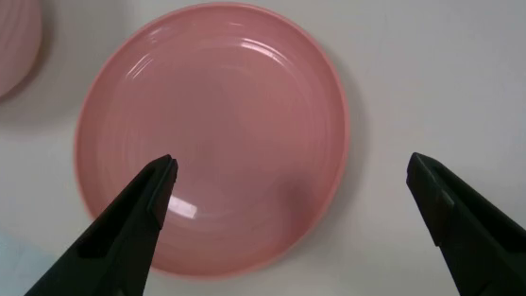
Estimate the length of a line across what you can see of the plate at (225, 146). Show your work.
Actual span ≈ 17.3 cm
Endpoints: (116, 53), (315, 224)
Span in the image = √((315 - 116)² + (224 - 53)²) = 262 px
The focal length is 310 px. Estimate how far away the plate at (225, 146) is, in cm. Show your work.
Depth = focal length × actual span / span in the image = 310 × 17.3 / 262 = 20.5 cm
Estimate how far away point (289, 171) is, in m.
0.19
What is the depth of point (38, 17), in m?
0.22
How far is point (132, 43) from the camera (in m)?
0.21
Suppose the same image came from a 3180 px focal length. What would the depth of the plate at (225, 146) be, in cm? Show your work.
Depth = focal length × actual span / span in the image = 3180 × 17.3 / 262 = 210.0 cm
